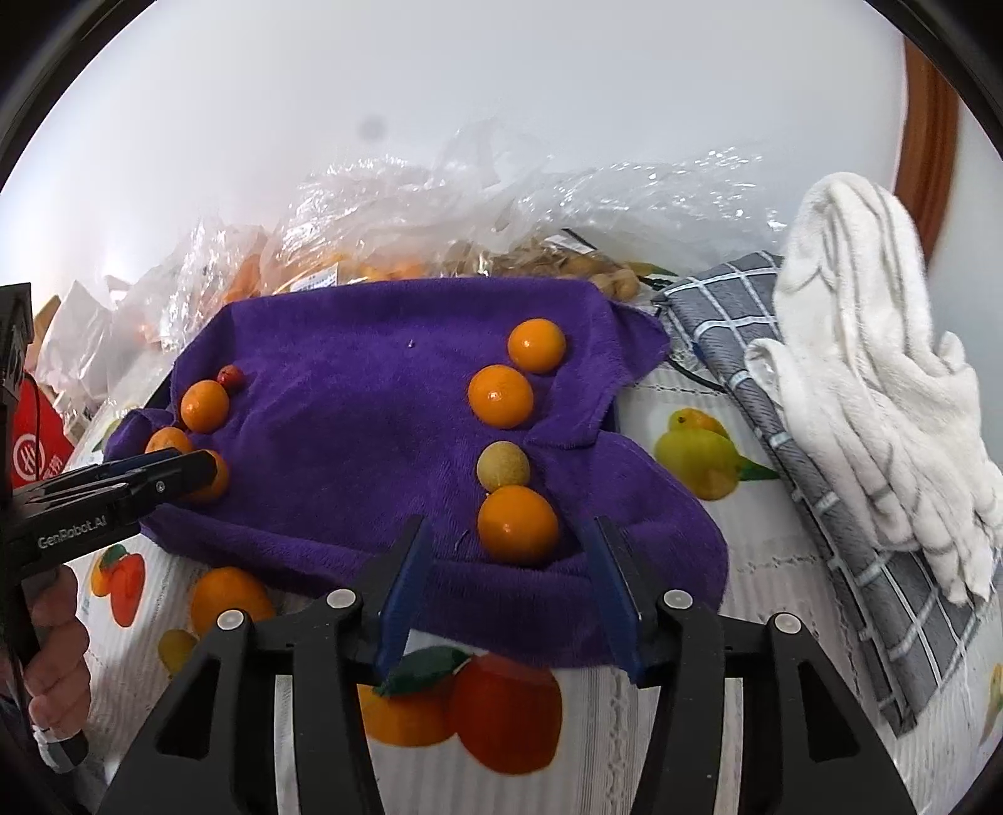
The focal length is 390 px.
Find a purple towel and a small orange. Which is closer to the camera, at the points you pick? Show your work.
Purple towel: at (353, 428), depth: about 21.2 cm
Small orange: at (499, 394), depth: about 19.2 cm
Comparison: 19.2 < 21.2
Answer: small orange
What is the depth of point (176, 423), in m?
0.206
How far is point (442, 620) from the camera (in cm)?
13.1
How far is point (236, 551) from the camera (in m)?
0.133
